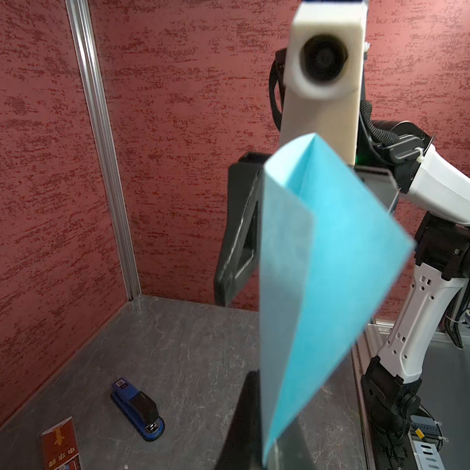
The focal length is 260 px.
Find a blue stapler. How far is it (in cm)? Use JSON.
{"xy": [135, 404], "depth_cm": 52.6}
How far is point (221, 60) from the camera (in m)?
0.654
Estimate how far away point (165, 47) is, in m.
0.665
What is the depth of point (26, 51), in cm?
54.6
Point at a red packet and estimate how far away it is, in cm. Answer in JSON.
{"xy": [59, 438], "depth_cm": 49.8}
